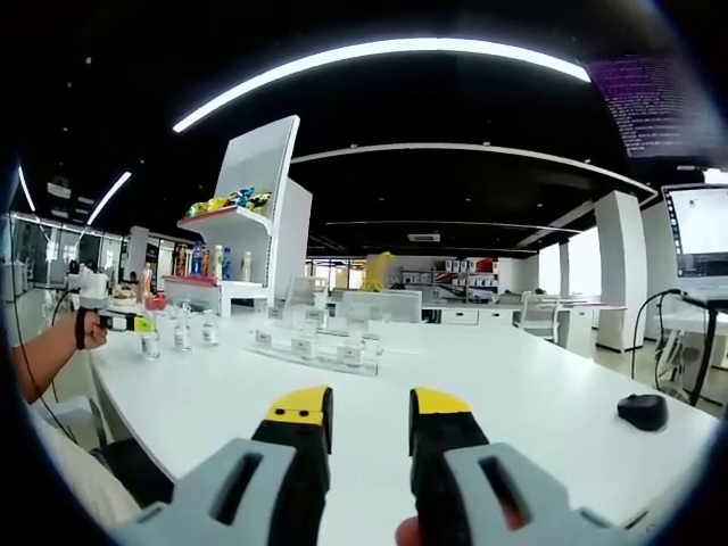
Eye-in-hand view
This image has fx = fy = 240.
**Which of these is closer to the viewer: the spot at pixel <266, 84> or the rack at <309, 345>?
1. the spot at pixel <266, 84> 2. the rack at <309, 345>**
2. the rack at <309, 345>

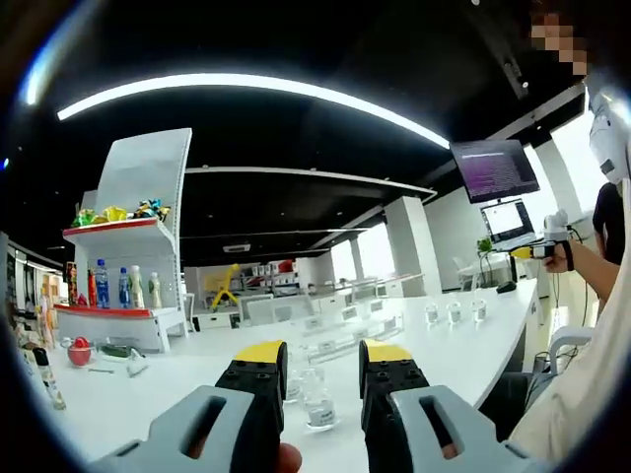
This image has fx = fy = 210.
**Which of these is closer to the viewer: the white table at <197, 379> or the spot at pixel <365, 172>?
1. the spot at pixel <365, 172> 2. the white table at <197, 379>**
2. the white table at <197, 379>

